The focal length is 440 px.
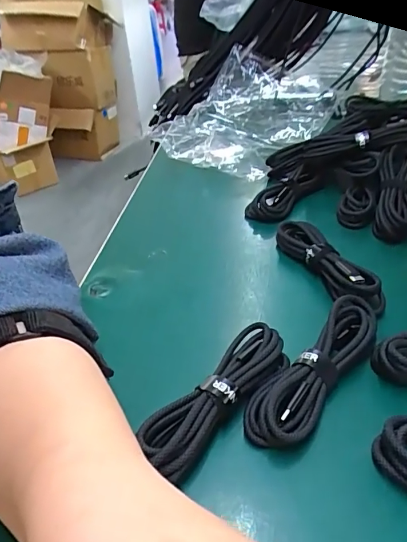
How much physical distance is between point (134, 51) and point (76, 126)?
53.9 cm

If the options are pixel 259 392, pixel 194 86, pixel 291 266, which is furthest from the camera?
pixel 194 86

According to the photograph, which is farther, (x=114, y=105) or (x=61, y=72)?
(x=114, y=105)

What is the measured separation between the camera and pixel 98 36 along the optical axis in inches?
84.18

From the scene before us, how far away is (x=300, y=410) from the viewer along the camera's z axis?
0.235 metres

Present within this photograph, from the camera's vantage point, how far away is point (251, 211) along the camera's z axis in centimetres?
42.3

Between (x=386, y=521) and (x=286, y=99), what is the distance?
2.067 ft

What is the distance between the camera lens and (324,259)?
1.068 ft

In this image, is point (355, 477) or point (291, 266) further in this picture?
point (291, 266)

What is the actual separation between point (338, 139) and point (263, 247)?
0.145 meters

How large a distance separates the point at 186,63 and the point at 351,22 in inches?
46.31

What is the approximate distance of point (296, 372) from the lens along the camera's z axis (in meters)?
0.244

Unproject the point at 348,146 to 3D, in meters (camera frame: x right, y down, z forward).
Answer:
(0.146, -0.125, 0.437)

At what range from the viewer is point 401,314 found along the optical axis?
32.2cm

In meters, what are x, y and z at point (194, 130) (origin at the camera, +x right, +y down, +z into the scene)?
(-0.012, -0.186, 0.573)

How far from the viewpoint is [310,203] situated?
442mm

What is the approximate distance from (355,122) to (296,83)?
22.0 cm

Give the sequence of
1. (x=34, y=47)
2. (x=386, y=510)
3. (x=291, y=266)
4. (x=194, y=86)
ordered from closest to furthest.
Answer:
1. (x=386, y=510)
2. (x=291, y=266)
3. (x=194, y=86)
4. (x=34, y=47)

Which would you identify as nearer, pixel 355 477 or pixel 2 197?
pixel 355 477

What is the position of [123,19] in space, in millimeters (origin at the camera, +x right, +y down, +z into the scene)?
(-421, -1320, 2283)

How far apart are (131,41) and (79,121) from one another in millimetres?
526

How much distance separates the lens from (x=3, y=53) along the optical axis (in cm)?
216.0

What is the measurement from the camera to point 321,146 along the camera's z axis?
0.442m
